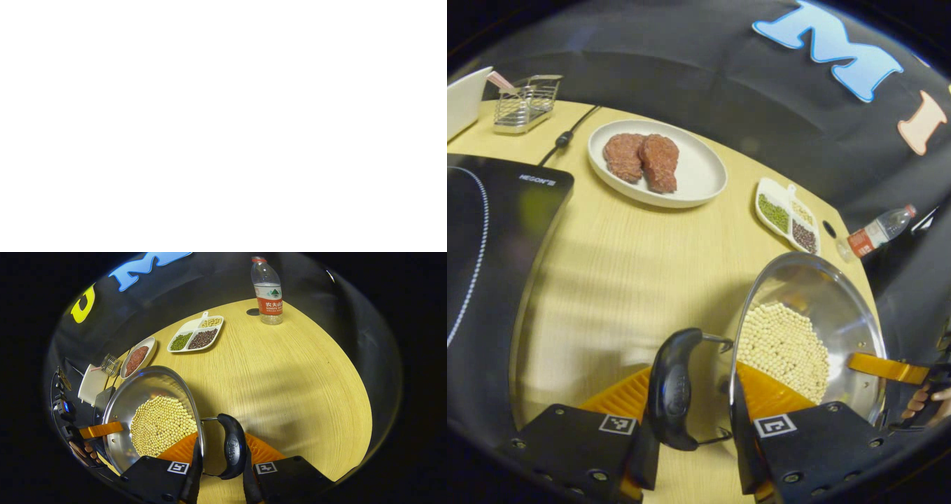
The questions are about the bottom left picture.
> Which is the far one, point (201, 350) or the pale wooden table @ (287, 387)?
Point (201, 350)
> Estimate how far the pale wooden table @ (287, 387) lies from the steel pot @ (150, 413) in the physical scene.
About 27.5 cm
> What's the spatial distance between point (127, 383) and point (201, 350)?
About 19.8 cm
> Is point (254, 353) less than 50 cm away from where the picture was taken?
Yes
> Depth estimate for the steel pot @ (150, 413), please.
About 21.3 cm
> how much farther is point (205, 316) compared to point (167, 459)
About 29.1 cm
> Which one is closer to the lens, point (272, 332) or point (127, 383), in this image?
Point (127, 383)
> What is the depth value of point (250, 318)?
About 30.7 cm
